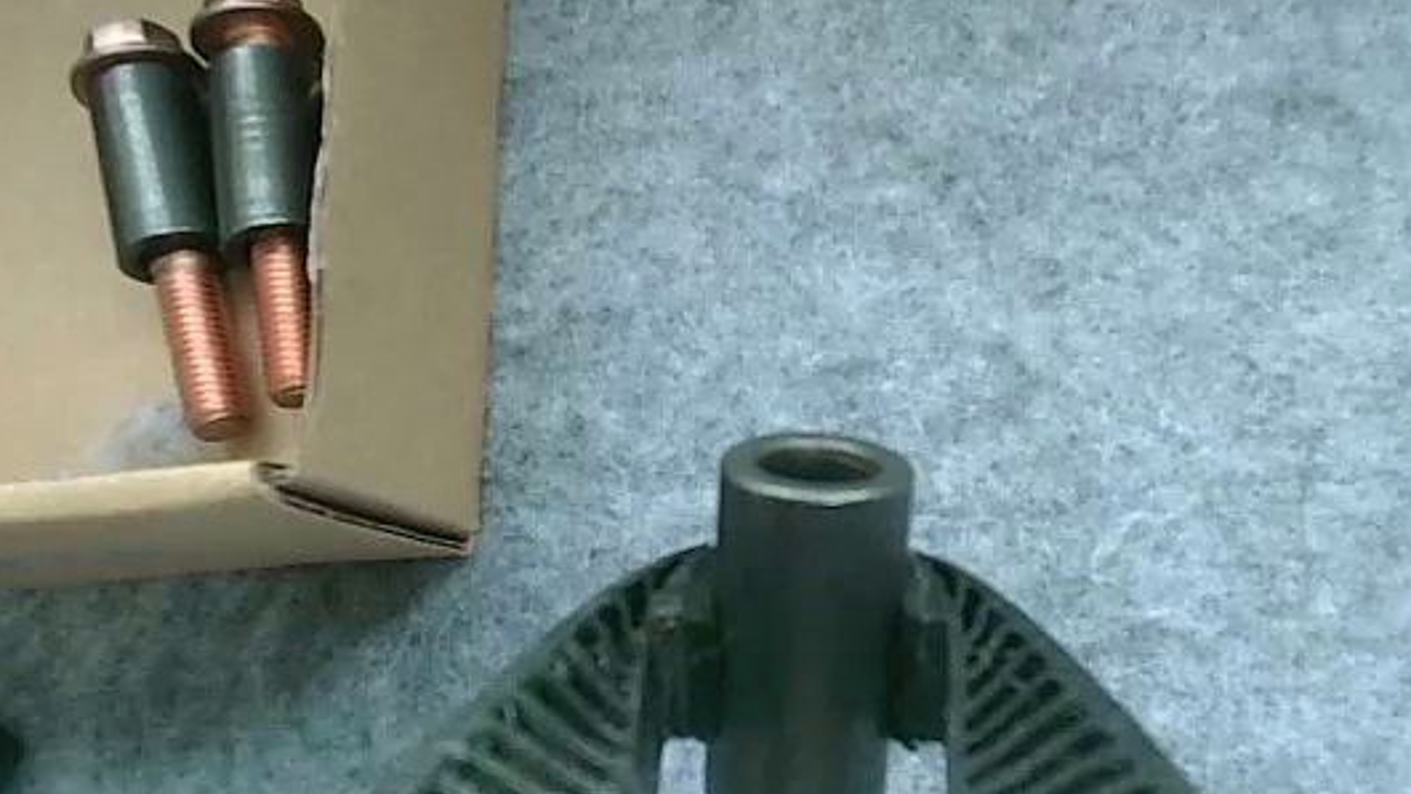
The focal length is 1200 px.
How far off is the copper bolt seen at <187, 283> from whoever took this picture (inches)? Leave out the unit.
7.7
